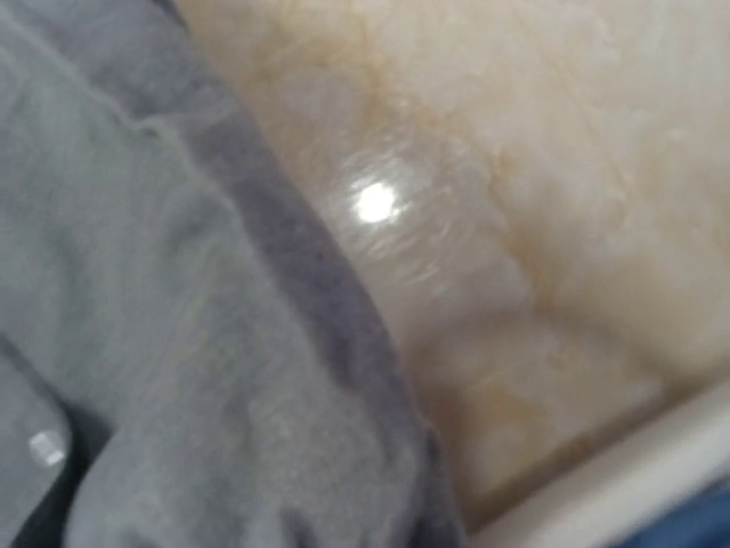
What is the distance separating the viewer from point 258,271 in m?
0.158

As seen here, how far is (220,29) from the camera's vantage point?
0.601 ft

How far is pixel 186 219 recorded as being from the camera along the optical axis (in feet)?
0.553

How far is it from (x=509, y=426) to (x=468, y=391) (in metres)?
0.017

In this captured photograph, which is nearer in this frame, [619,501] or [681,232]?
[619,501]

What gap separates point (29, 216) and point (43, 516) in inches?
4.06

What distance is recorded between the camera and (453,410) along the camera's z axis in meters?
0.175

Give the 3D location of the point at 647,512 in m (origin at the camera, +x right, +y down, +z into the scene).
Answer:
(0.052, 0.043, 0.094)

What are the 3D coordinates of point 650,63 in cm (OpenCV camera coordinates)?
(9.7, -7.0, 17.5)

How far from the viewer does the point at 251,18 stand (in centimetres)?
18.3

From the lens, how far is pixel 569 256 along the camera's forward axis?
0.573 feet

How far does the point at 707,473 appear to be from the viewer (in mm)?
93

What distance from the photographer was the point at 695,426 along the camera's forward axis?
0.319ft

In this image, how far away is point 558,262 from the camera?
17.5cm

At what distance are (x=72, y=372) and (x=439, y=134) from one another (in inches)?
5.59

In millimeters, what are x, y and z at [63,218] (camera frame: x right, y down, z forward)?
(-100, -19, 183)

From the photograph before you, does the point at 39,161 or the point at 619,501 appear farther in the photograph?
the point at 39,161

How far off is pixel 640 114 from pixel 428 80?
2.77 inches

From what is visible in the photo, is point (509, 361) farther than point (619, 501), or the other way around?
point (509, 361)

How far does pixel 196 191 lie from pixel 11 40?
0.324 ft

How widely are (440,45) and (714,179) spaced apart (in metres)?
0.101
